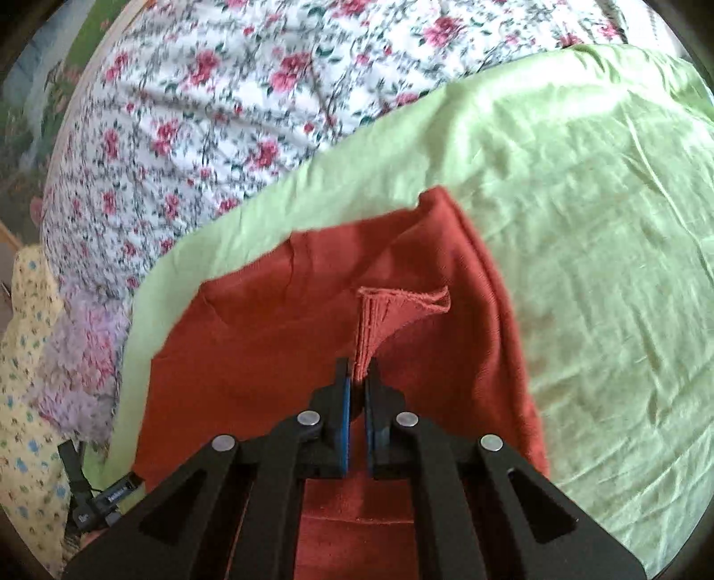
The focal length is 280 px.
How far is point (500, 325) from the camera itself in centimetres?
13.7

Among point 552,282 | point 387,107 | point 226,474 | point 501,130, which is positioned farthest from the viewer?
point 387,107

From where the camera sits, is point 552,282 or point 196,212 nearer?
point 552,282

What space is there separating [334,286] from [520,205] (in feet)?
0.543

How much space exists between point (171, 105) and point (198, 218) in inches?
7.33

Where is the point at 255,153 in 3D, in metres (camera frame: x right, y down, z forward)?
(-0.124, -0.174, 0.294)

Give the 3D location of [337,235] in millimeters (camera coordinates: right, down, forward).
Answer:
(-16, -51, 242)

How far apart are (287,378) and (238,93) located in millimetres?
298

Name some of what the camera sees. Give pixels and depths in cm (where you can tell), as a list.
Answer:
- ribbed sleeve cuff (393, 312)
- sweater (267, 348): 24.0 cm

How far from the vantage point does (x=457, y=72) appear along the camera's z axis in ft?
0.695

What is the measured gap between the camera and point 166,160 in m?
0.267

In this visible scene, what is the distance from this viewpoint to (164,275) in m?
0.403

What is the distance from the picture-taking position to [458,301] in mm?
156

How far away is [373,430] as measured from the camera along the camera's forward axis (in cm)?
7.6

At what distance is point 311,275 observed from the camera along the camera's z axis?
9.76 inches

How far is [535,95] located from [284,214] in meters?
0.314

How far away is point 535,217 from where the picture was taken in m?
0.157

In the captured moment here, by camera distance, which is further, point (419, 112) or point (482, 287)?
point (419, 112)
